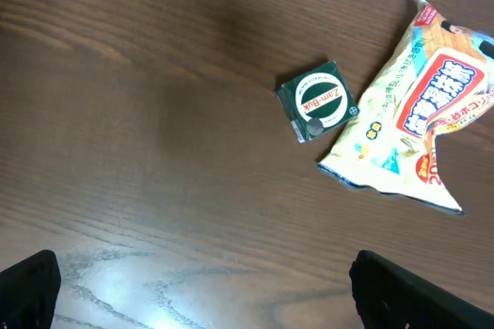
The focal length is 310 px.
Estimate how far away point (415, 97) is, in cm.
29.5
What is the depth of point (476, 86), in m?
0.28
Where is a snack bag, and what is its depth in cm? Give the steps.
Location: (436, 87)
Edge pixels: (389, 193), (477, 32)
Span in the image = √((477 - 389)² + (193 - 32)²) = 183 px
Physical span ≈ 17.1 cm
Depth = focal length × physical span / span in the image = 310 × 17.1 / 183 = 29.0 cm
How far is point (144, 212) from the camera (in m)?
0.30
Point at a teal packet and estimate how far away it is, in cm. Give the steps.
Location: (314, 95)
Edge pixels: (288, 116), (346, 87)
Span in the image = √((346 - 288)² + (116 - 87)²) = 65 px
Physical span ≈ 6.5 cm
Depth = focal length × physical span / span in the image = 310 × 6.5 / 65 = 31.0 cm
